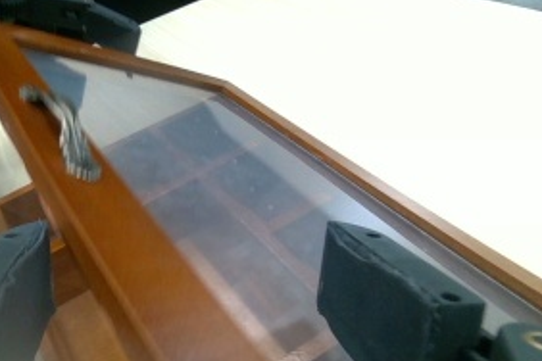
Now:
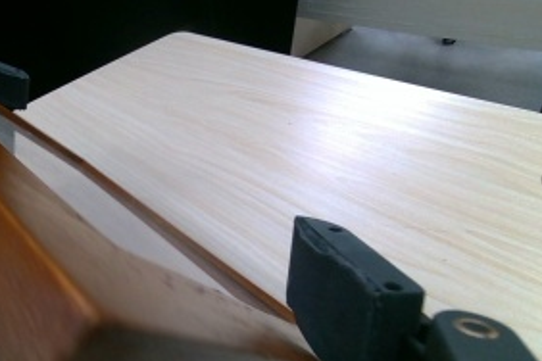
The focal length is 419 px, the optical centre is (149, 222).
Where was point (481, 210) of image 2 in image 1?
out of view
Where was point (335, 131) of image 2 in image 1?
[506, 75]
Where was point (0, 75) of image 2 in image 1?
moved
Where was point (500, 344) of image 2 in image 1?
on the gripper
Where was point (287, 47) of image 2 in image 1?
out of view
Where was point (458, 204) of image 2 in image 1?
out of view
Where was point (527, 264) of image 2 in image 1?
out of view
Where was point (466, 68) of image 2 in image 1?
out of view
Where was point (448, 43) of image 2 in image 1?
out of view
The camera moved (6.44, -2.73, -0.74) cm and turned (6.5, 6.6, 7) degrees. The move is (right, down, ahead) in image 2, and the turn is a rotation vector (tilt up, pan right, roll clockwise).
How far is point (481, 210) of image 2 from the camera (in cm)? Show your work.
Same point in image 1: out of view, so can't triangulate
Estimated depth ≈ 30.4 cm
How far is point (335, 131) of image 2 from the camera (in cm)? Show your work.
Same point in image 1: (506, 75)
Lens distortion: small
With the camera's turn undone = (506, 75) rotated by (-6.5, -6.6, -7) degrees = (405, 102)
Parallax in x = 405 - 335 = 70 px
Pixels from centre = 405 - 149 = 256 px
Depth = (focal length × move right - pixels from centre × move ahead) / parallax = (419 × 6.44 - 256 × (-0.74)) / 70 = (2698.36 - (-189.44)) / 70 = 2887.8 / 70 = 41.3 cm
